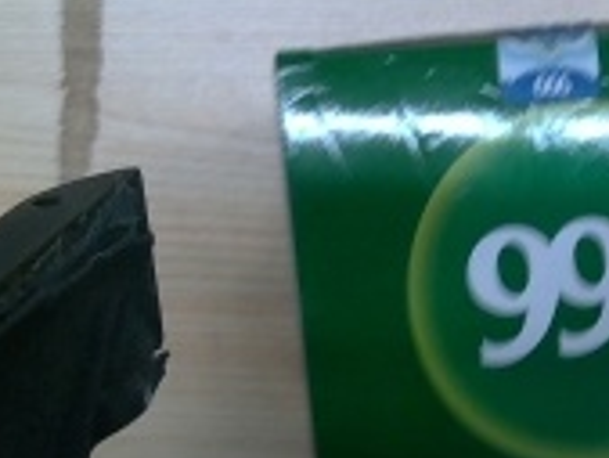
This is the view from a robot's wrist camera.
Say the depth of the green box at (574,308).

11.1 cm.

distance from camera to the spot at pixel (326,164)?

11.3 cm.

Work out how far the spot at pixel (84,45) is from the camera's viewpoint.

19.3 cm.

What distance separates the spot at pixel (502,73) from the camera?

11.1 cm.

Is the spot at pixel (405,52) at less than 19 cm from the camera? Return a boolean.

True

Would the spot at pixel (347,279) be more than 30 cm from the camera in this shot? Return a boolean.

False

